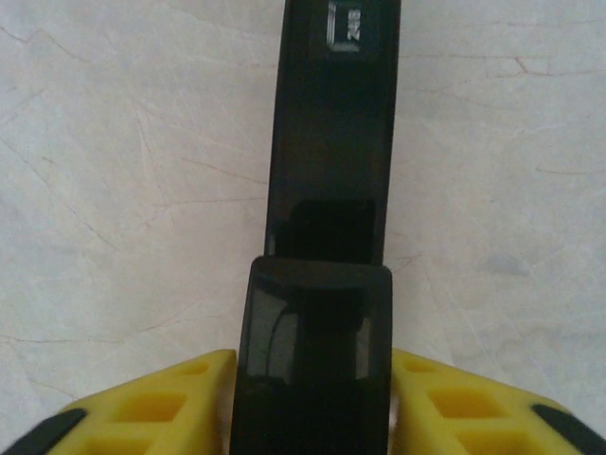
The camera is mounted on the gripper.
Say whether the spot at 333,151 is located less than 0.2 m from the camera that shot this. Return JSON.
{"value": true}

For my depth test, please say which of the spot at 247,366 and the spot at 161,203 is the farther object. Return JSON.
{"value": "spot at 161,203"}

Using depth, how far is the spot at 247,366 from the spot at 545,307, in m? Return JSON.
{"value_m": 0.098}

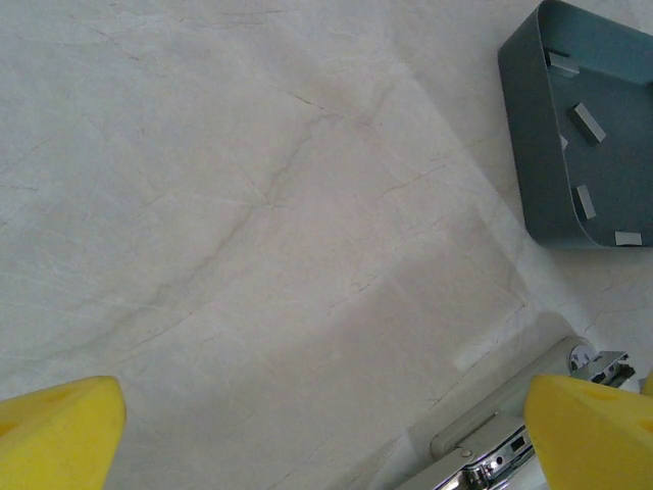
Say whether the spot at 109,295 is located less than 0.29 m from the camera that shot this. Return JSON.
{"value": true}

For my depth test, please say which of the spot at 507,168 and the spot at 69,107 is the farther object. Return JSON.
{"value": "spot at 507,168"}

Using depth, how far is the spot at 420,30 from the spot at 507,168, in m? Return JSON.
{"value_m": 0.119}

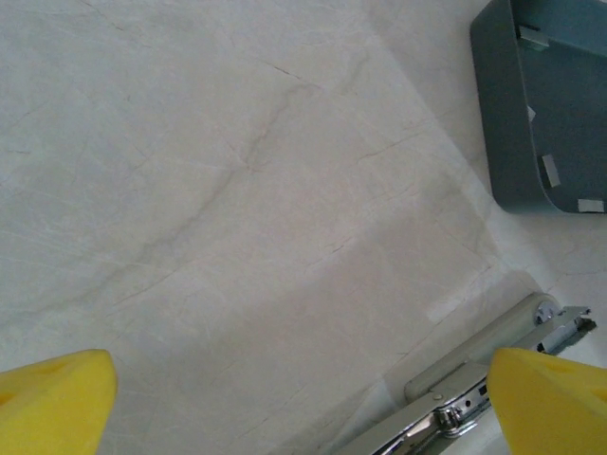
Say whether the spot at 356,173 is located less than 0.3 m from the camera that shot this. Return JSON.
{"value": true}

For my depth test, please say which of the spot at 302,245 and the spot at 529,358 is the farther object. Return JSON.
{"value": "spot at 302,245"}

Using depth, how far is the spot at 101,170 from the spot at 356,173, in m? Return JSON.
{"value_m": 0.146}

